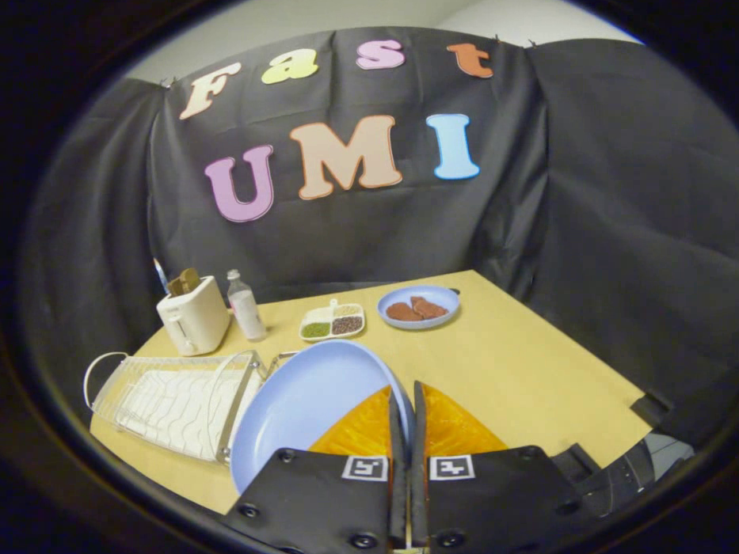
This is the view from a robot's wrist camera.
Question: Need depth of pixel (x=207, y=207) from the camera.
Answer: 87.1 centimeters

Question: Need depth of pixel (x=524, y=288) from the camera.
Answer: 97.4 centimeters

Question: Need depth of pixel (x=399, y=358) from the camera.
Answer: 47.6 centimeters

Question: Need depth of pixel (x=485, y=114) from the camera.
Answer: 75.3 centimeters

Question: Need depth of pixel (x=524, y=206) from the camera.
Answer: 85.1 centimeters

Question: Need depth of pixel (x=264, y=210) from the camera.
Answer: 88.7 centimeters

